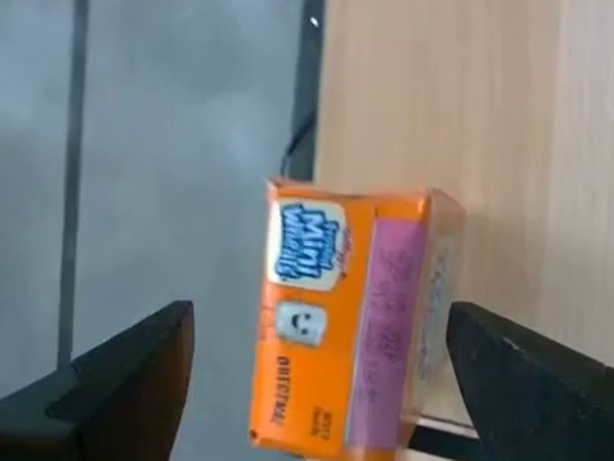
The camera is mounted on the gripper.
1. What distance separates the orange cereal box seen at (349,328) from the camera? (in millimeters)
115 mm
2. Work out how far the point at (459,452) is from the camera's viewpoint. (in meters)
0.232 m
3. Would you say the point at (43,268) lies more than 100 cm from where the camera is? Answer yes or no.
yes
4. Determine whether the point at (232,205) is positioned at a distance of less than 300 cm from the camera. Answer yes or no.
yes
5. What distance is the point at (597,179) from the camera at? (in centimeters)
20.4 cm
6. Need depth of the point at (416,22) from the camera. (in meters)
0.233 m
